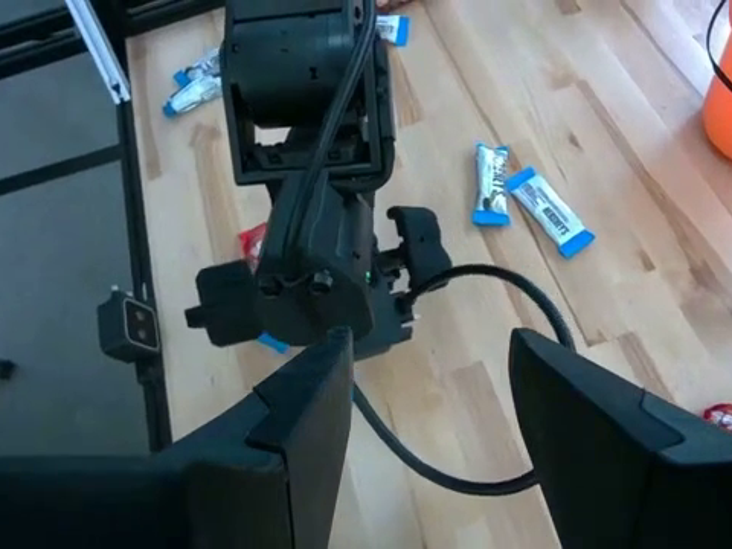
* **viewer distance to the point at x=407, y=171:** 50.8 centimeters
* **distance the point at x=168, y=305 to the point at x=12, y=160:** 145.1 centimeters
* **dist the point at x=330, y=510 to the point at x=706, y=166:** 51.7 centimeters
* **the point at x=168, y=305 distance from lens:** 49.2 centimeters
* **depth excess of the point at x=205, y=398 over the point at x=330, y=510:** 36.1 centimeters
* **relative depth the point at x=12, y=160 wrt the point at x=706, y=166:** 112.0 centimeters
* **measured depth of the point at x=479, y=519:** 37.3 centimeters
